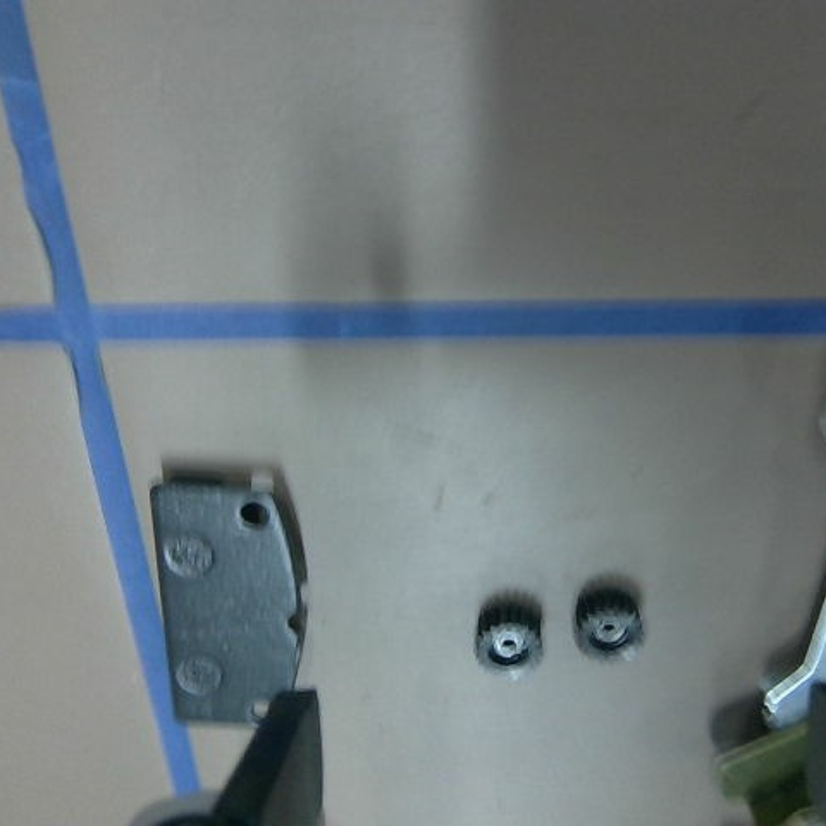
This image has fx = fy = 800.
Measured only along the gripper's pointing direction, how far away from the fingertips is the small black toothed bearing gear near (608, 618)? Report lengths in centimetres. 8.0
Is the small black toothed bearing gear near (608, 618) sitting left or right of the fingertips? right
